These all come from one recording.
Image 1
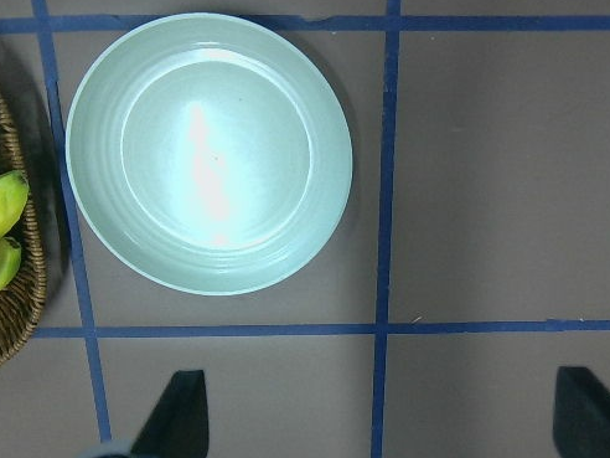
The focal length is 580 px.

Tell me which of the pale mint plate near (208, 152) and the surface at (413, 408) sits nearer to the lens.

The pale mint plate near (208, 152).

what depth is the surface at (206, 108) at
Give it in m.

About 0.414m.

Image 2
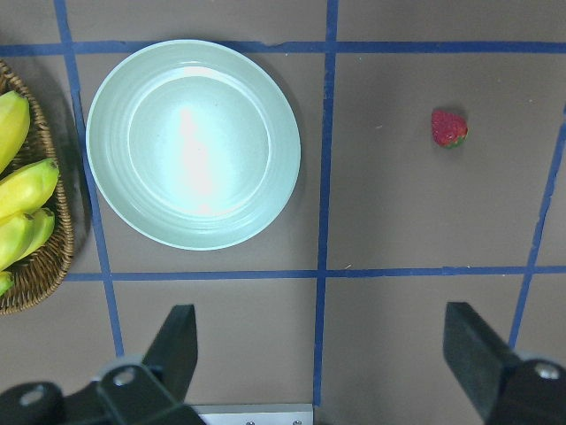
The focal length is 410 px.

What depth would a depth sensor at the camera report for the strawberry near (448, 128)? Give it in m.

About 0.384m.

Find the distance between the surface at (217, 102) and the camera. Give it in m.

About 0.387m.

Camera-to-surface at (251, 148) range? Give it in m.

About 0.403m.

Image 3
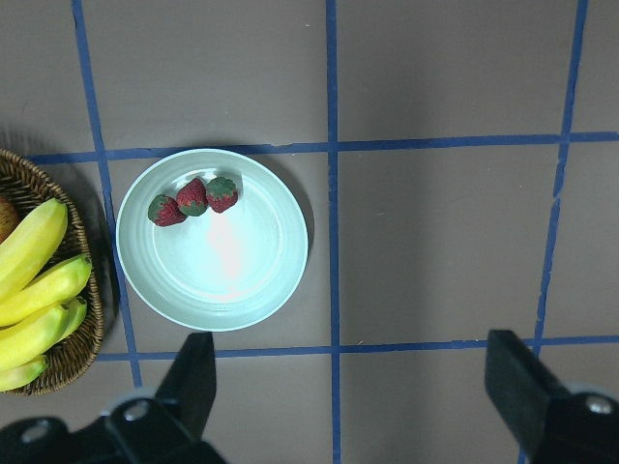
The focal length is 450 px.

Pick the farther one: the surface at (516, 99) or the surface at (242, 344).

The surface at (242, 344).

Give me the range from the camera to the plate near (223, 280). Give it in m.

About 0.499m.

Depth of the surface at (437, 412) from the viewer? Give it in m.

About 0.562m.

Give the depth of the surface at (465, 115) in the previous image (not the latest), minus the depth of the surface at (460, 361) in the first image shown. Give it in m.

-0.079m.

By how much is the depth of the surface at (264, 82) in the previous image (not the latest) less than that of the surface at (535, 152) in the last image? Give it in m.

0.096m.

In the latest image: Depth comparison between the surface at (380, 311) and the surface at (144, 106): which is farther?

The surface at (380, 311).

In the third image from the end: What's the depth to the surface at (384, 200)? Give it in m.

About 0.440m.

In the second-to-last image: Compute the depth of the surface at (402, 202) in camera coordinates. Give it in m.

About 0.438m.

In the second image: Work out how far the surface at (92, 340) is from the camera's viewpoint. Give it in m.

About 0.490m.

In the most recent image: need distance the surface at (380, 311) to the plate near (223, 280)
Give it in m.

About 0.181m.

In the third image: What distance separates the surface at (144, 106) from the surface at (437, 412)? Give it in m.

About 0.488m.

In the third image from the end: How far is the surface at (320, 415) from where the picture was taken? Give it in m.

About 0.505m.

